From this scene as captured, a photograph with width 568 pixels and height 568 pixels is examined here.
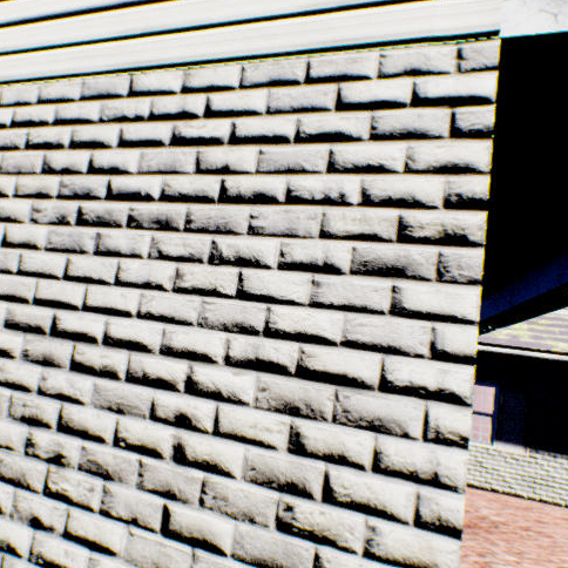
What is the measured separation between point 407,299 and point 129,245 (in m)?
1.04

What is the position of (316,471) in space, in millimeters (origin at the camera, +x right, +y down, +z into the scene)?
(96, 576, 1130)

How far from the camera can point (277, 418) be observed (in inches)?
46.8

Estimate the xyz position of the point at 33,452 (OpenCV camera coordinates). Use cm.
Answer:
(-97, 65, 134)

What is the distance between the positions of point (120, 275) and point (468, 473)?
10902 millimetres

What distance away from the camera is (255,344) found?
1258mm

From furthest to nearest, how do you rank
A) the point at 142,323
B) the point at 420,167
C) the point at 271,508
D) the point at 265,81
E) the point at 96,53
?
the point at 96,53 > the point at 265,81 > the point at 142,323 > the point at 420,167 > the point at 271,508

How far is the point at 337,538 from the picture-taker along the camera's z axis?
1.08 metres

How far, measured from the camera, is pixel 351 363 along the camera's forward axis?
118 centimetres

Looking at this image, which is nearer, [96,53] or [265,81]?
[265,81]

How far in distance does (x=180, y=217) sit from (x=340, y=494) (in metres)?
1.10

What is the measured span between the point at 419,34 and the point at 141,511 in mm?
1893

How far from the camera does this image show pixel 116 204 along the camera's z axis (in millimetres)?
1509

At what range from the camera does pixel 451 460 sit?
42.1 inches

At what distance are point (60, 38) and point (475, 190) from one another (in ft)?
6.48

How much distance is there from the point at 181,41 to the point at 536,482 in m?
11.7

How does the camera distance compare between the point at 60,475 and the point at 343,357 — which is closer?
the point at 343,357

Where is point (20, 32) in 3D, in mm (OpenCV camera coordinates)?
(-1341, -1271, 1871)

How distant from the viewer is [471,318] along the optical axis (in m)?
1.14

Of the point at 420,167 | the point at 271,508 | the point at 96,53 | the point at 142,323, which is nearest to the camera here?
the point at 271,508

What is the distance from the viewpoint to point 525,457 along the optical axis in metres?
9.51

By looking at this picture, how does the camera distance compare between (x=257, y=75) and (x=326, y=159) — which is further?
(x=257, y=75)

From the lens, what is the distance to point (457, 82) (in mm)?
1319
